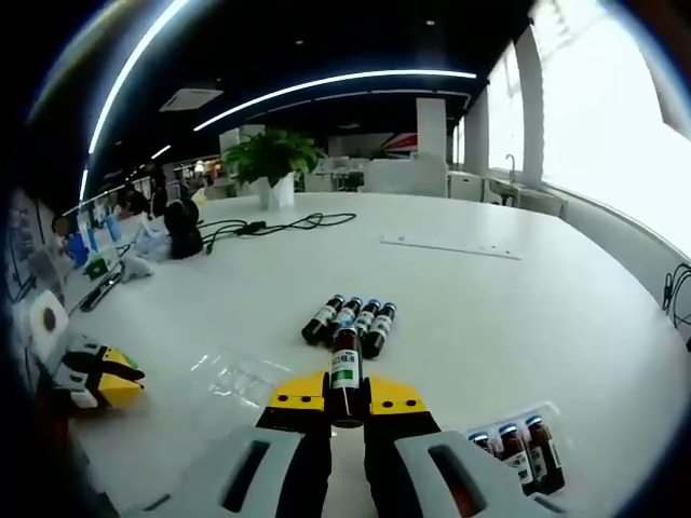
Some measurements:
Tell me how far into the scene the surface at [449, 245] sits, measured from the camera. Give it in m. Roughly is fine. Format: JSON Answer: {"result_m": 0.43}
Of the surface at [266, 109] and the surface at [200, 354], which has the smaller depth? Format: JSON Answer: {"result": "surface at [200, 354]"}
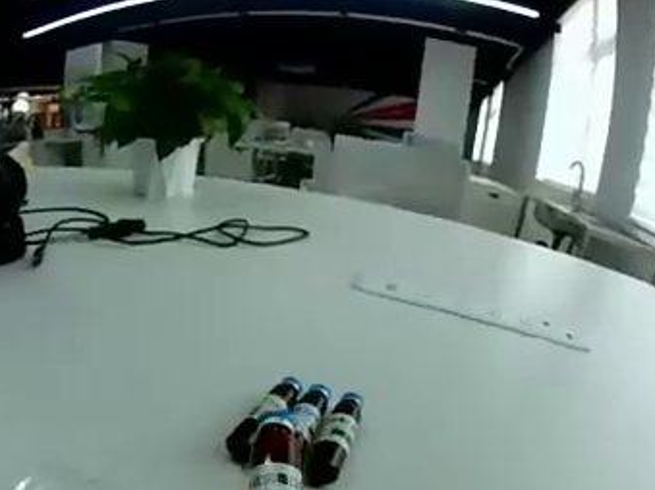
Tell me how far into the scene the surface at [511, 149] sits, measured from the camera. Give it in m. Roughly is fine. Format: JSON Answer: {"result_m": 5.10}
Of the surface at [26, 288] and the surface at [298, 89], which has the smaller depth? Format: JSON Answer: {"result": "surface at [26, 288]"}
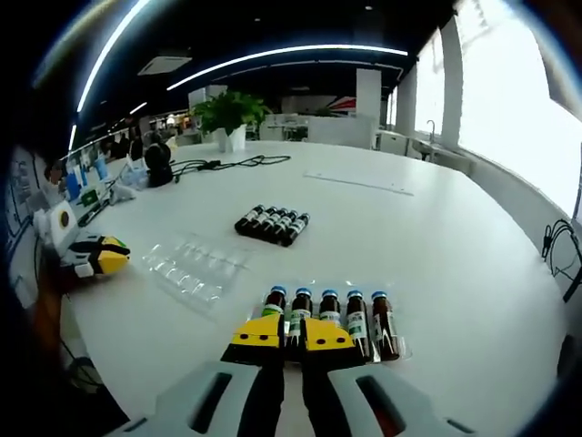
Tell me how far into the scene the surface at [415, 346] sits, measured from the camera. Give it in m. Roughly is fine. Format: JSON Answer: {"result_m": 0.13}
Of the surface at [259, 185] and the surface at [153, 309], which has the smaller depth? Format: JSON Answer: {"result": "surface at [153, 309]"}
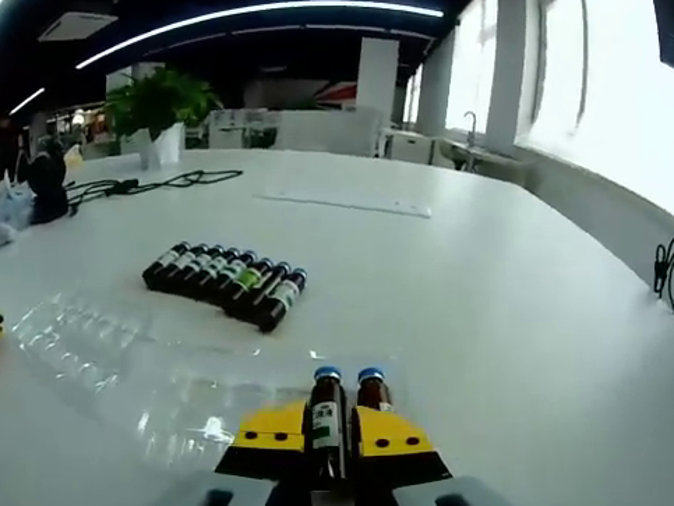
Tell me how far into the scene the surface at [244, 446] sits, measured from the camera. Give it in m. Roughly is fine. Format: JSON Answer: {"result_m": 0.07}
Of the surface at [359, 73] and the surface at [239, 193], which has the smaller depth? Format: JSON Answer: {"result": "surface at [239, 193]"}
